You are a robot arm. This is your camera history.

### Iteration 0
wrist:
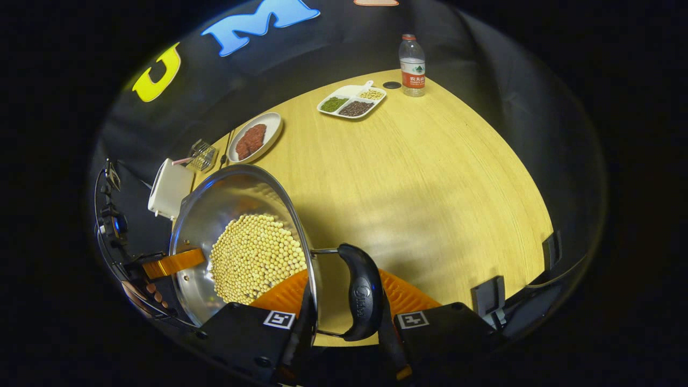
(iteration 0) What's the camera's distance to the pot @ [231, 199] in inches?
That's 7.8 in.

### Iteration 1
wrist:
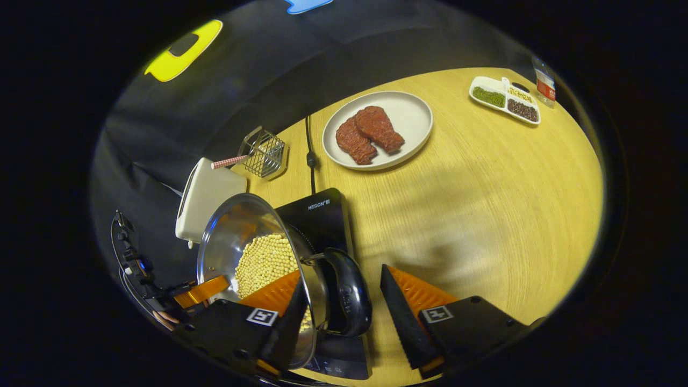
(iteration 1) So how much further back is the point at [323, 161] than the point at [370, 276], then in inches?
Close to 4.9 in.

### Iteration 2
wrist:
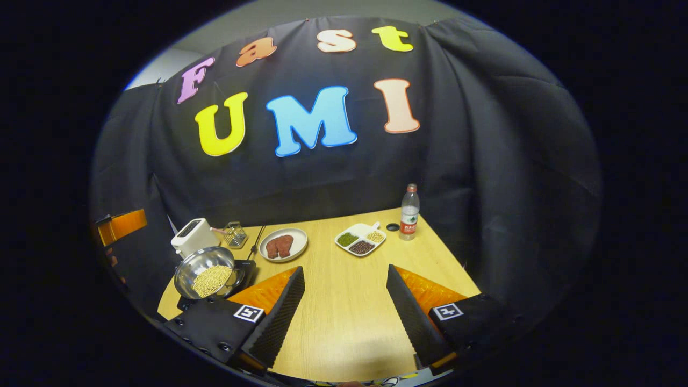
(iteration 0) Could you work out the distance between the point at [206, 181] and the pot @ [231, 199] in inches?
Straight line: 1.9 in.
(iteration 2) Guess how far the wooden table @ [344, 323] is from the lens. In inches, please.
Estimated at 12.1 in.
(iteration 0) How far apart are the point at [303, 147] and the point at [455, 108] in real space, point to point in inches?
Close to 15.3 in.
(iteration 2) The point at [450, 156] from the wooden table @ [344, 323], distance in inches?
Close to 34.1 in.
